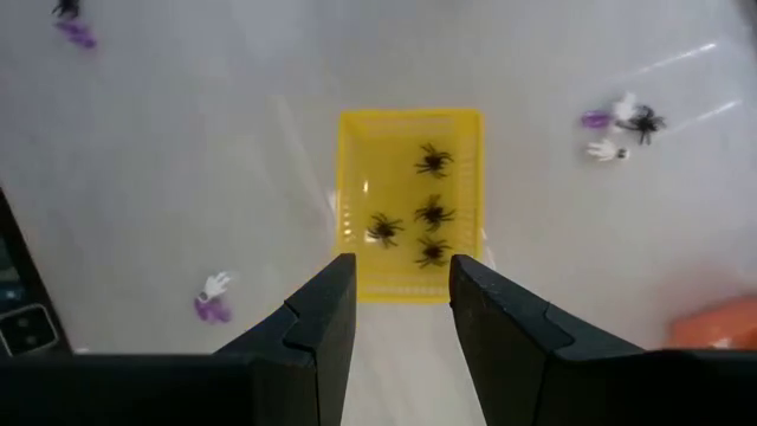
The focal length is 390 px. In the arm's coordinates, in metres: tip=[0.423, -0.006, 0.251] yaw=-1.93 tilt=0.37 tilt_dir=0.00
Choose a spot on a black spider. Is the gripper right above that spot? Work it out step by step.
Black spider: pixel (385, 228)
Spot straight below the gripper: (424, 229)
Offset right in the picture ≈ -0.036 m
Offset up in the picture ≈ 0.000 m
Picture right, in the arm's axes = (cos(yaw), sin(yaw)) = (cos(-1.93), sin(-1.93)) = (-0.352, -0.936)
Picture up, in the arm's axes = (-sin(yaw), cos(yaw)) = (0.936, -0.352)
Move = offset right × picture right + offset up × picture up = -0.036 × (-0.352, -0.936) + 0.000 × (0.936, -0.352) = (0.013, 0.034) m
Target = tip + move = (0.423, -0.006) + (0.013, 0.034) = (0.436, 0.028) m
Distance to move = √(0.013² + 0.034²) = 0.036 m
Lined up (within 0.02 m)? 0.036 ≥ 0.02, so no
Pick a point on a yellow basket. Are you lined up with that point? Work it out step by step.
Yellow basket: pixel (385, 187)
Spot straight below the gripper: (424, 229)
Offset right in the picture ≈ -0.036 m
Offset up in the picture ≈ 0.038 m
Picture right, in the arm's axes = (cos(yaw), sin(yaw)) = (cos(-1.93), sin(-1.93)) = (-0.352, -0.936)
Picture up, in the arm's axes = (-sin(yaw), cos(yaw)) = (0.936, -0.352)
Move = offset right × picture right + offset up × picture up = -0.036 × (-0.352, -0.936) + 0.038 × (0.936, -0.352) = (0.048, 0.020) m
Target = tip + move = (0.423, -0.006) + (0.048, 0.020) = (0.471, 0.014) m
Distance to move = √(0.048² + 0.020²) = 0.052 m
Lined up (within 0.02 m)? 0.052 ≥ 0.02, so no
